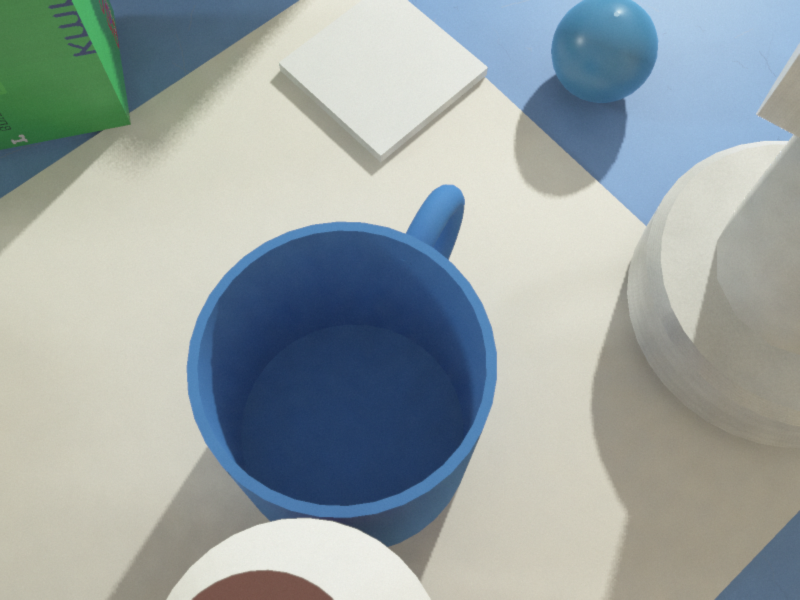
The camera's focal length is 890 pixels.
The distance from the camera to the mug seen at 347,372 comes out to 0.327 meters.
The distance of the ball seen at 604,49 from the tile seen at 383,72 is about 0.092 meters.
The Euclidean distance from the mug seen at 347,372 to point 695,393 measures 0.124 meters.
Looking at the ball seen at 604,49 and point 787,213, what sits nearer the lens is point 787,213.
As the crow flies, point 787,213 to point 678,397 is 0.091 meters.
